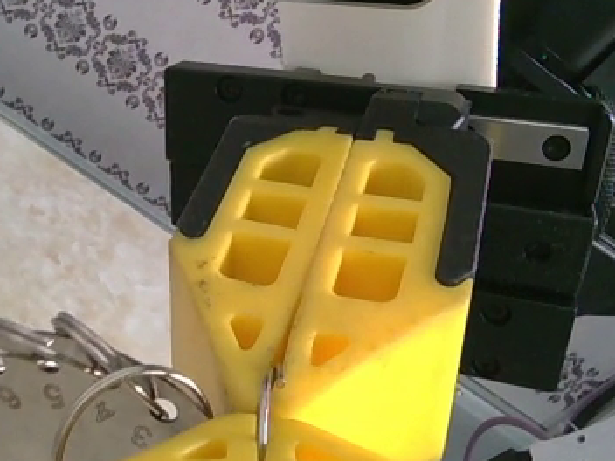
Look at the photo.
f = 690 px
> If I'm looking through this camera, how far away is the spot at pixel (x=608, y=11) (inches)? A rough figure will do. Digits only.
8
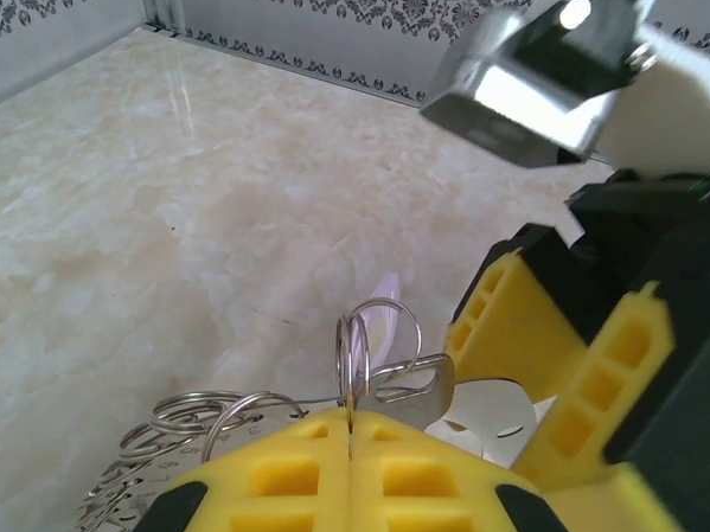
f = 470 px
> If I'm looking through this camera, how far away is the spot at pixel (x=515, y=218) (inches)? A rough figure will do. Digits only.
16
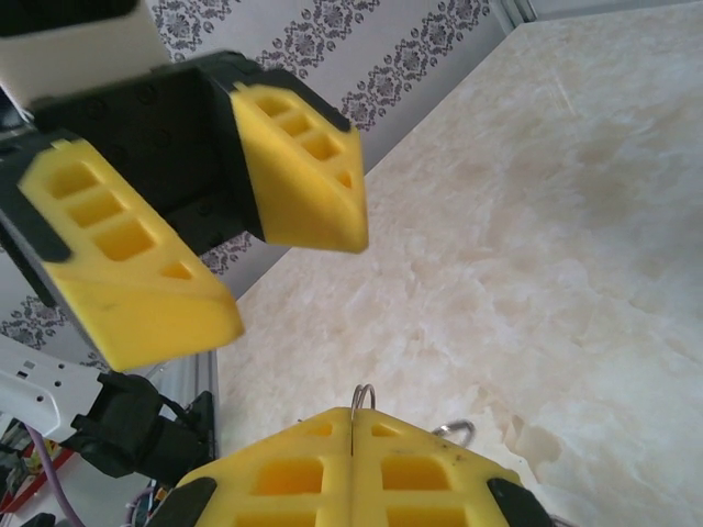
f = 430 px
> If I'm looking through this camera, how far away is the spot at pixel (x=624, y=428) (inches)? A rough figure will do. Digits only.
10
